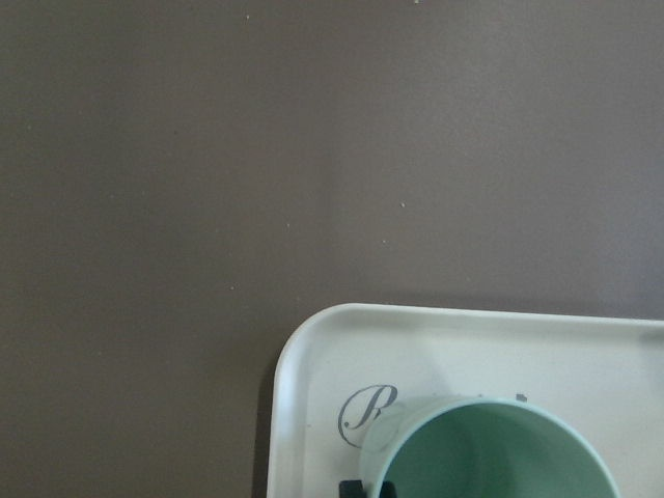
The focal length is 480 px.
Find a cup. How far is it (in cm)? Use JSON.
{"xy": [437, 446], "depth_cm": 21.6}
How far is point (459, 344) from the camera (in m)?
0.23
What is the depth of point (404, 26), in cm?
24.9
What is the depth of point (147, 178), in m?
0.22
